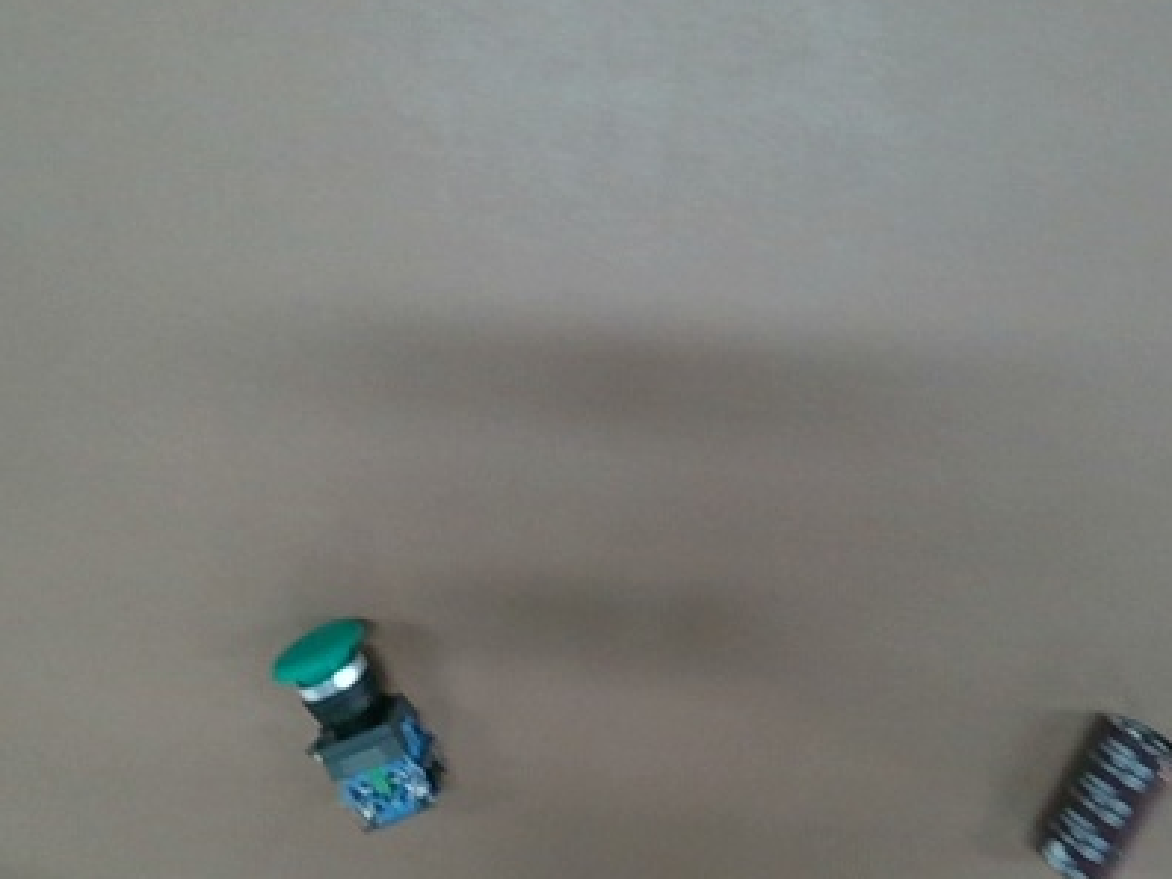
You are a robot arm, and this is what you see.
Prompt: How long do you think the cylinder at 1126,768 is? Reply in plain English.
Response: From one end to the other, the cylinder at 1126,768 is roughly 6.6cm.

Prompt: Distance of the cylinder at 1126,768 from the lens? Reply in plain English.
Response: From the viewpoint of this photo, the cylinder at 1126,768 is 42.7cm away.

